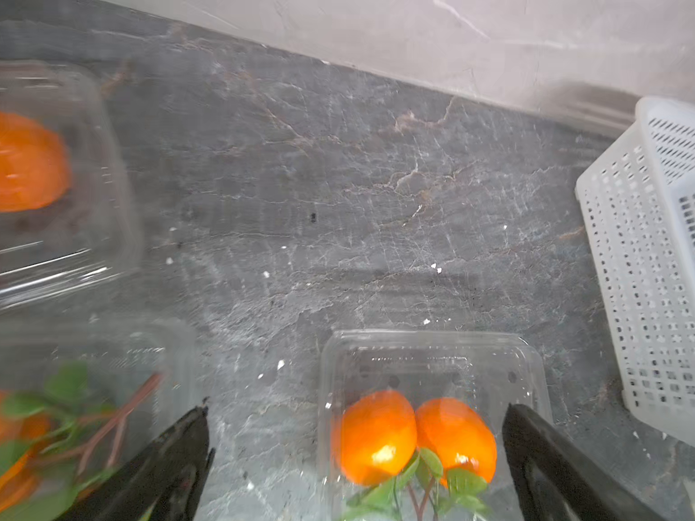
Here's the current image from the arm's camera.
1. Is the orange located at [374, 434]'s width under 88 mm?
yep
2. The white basket or the container located at [482, 368]: which one is nearer the camera?
container
3. What distance is the orange located at [374, 434] from the camera at in mm? Digits only.
198
4. How far from the white basket located at [686, 194] is the container located at [482, 368] in mm? Digits only.
422
